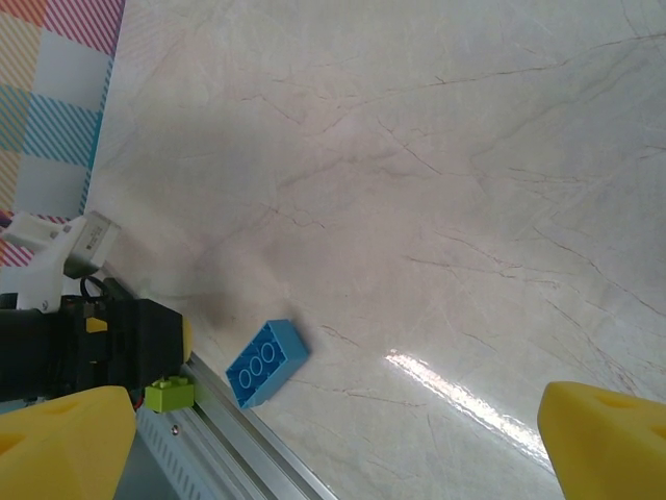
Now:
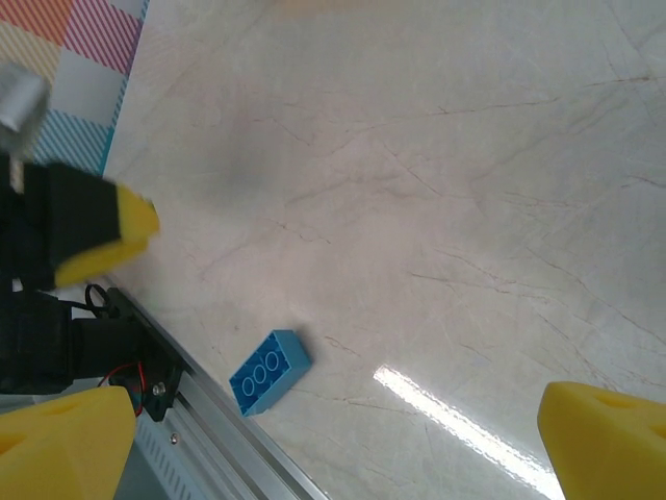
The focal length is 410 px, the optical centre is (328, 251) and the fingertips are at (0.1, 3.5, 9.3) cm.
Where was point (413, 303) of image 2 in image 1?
[413, 290]
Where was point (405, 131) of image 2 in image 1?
[400, 105]
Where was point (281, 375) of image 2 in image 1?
[278, 367]
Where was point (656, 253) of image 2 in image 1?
out of view
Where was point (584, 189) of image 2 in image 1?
[597, 162]
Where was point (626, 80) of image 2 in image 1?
[646, 37]
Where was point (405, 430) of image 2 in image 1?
[407, 422]
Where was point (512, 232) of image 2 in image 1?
[517, 212]
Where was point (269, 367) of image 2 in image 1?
[265, 358]
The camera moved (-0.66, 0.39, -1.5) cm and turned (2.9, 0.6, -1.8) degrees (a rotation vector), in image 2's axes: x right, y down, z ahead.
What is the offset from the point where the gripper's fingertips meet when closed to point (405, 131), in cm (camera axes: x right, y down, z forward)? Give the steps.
Match in image 1: (400, 105)
Lens distortion: small
Corrected for the turn = (400, 105) rotated by (-2.9, -0.6, 1.8) degrees = (399, 130)
Shift in x = 399 - 405 = -6 px, too small to triangulate
Estimated depth: about 26.3 cm
Right of the camera = (x - centre x) * depth / focal length = (405 - 328) * 26.3 / 410 = 4.9 cm
Down from the camera = (y - centre y) * depth / focal length = (131 - 251) * 26.3 / 410 = -7.7 cm
From the fingertips = (right, down, depth) - fingertips = (4.9, -7.7, 26.3) - (0.1, 3.5, 9.3) = (4.8, -11.2, 17.0) cm
Between the fingers? no
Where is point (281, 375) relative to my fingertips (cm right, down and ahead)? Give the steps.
Match in image 1: (278, 367)
Lens distortion: small
Corrected for the turn = (278, 367) rotated by (-2.9, -0.6, 1.8) degrees = (269, 388)
Shift in y = 388 - 375 = 13 px
Pixels from centre = 388 - 251 = 137 px
Depth = (focal length * move down - pixels from centre * move ahead) / shift = (410 * 0.39 - 137 * (-1.5)) / 13 = (159.9 - (-205.5)) / 13 = 365.4 / 13 = 28.1 cm
Right of the camera = (x - centre x) * depth / focal length = (281 - 328) * 28.1 / 410 = -3.2 cm
Down from the camera = (y - centre y) * depth / focal length = (375 - 251) * 28.1 / 410 = 8.5 cm
From the fingertips = (right, down, depth) - fingertips = (-3.2, 8.5, 28.1) - (0.1, 3.5, 9.3) = (-3.3, 5.0, 18.8) cm
Between the fingers? no
